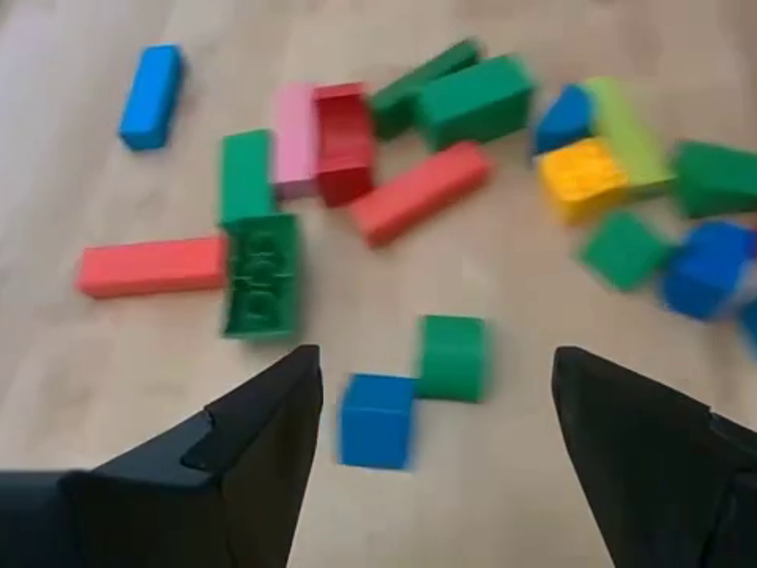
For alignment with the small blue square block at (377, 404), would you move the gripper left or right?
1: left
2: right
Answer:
1
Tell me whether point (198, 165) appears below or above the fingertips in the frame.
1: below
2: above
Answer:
2
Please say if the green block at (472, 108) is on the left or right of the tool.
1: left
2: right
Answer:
2
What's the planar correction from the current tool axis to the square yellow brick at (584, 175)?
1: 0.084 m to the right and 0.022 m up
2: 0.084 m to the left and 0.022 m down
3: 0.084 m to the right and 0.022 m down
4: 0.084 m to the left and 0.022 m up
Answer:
1
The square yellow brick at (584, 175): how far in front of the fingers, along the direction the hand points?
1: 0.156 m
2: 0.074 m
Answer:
1
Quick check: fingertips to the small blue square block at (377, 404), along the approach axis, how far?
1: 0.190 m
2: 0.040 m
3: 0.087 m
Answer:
3
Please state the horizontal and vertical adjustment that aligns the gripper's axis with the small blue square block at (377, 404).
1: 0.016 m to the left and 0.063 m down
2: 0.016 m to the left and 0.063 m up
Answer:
1
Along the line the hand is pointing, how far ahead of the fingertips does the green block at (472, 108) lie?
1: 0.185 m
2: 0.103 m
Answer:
1
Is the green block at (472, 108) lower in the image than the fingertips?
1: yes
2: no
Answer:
2
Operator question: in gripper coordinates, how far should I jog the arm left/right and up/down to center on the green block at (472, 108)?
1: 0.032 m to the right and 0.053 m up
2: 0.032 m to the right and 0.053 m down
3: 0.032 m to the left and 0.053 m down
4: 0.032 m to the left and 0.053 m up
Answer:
1
